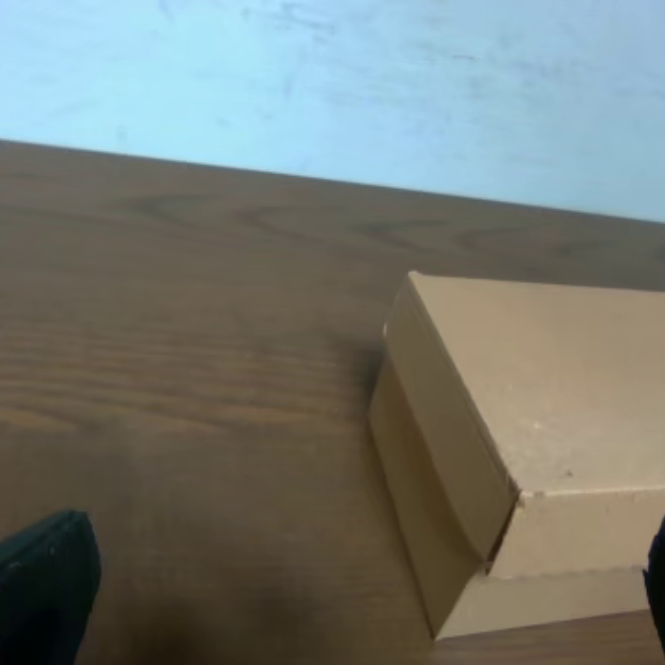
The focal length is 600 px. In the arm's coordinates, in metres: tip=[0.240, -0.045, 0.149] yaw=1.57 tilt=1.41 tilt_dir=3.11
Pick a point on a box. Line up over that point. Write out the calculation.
Box: at (588, 409)
Going straight down, the gripper lands: below the picture
Offset right in the picture ~ 0.099 m
Offset up in the picture ~ 0.114 m
Picture right, in the arm's axes = (cos(yaw), sin(yaw)) = (cos(1.57), sin(1.57)) = (0.001, 1.000)
Picture up, in the arm's axes = (-sin(yaw), cos(yaw)) = (-1.000, 0.001)
Move = offset right * picture right + offset up * picture up = 0.099 * (0.001, 1.000) + 0.114 * (-1.000, 0.001) = (-0.114, 0.099) m
Goal = tip + move = (0.240, -0.045) + (-0.114, 0.099) = (0.126, 0.054) m
Distance to move = sqrt((-0.114)**2 + 0.099**2) = 0.151 m
Lined up before moving (within 0.02 m)? 0.151 >= 0.02, so no
